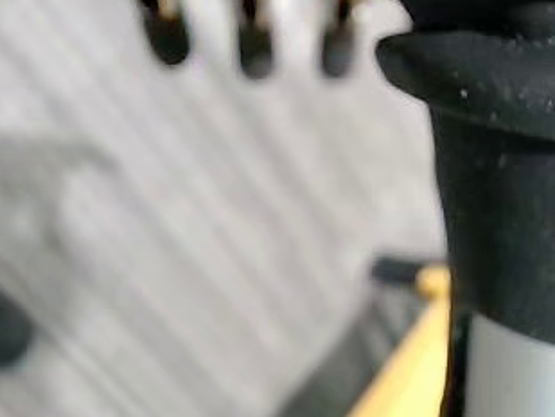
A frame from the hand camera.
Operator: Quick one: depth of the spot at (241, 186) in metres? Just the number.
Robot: 0.675
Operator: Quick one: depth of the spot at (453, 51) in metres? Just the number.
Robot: 0.060
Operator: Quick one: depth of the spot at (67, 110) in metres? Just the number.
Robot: 0.550
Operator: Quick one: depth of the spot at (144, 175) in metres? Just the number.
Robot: 0.601
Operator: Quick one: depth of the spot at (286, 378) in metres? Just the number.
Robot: 0.731
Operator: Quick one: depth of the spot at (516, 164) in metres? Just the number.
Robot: 0.060
